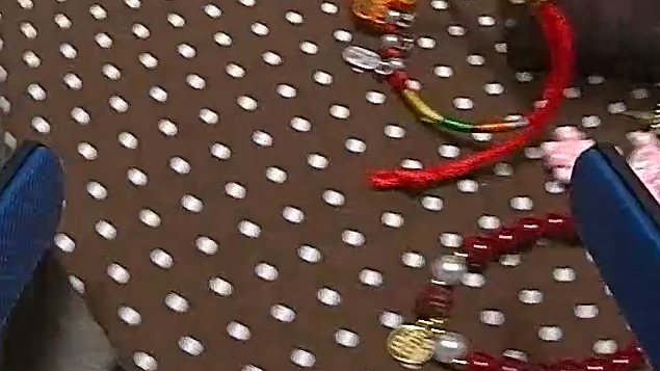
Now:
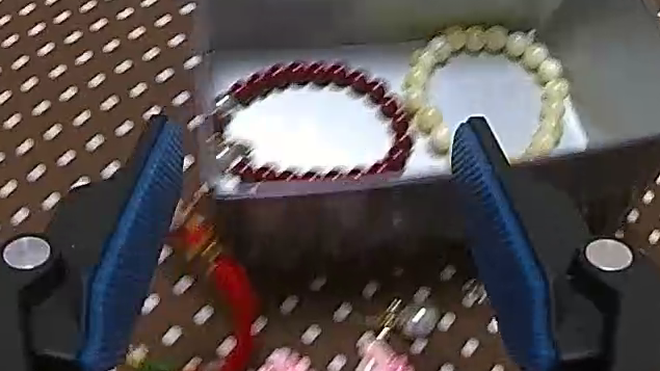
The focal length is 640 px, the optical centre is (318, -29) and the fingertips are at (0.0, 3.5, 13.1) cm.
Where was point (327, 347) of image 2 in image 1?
[605, 135]
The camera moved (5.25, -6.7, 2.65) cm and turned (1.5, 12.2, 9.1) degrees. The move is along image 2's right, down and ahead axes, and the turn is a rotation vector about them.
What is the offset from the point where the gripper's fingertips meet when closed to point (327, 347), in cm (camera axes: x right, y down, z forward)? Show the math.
Match in image 1: (605, 135)
Lens distortion: too large to triangulate
Depth: about 16.4 cm
Right of the camera: about 0.3 cm
Down from the camera: about 11.0 cm
Offset = (right, down, depth) - fingertips = (0.3, 11.0, 16.4) - (0.0, 3.5, 13.1) = (0.3, 7.5, 3.3) cm
Is that point where the fingertips would close? no
